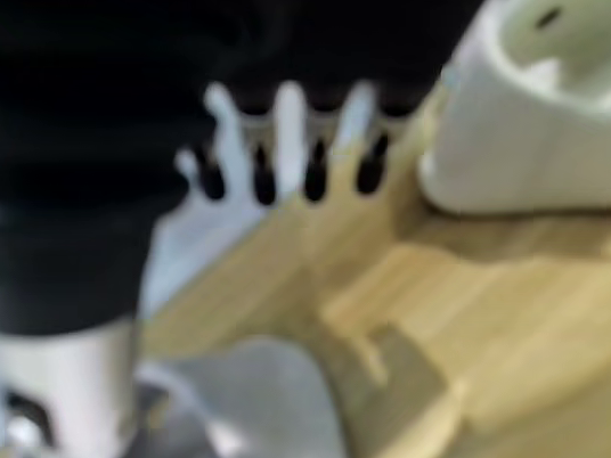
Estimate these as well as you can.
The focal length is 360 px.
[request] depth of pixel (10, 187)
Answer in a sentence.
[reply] The camera is 70 millimetres from pixel (10, 187).
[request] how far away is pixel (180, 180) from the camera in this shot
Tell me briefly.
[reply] Estimated at 86 millimetres.
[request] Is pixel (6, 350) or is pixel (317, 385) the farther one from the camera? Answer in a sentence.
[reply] I'd go with pixel (317, 385).
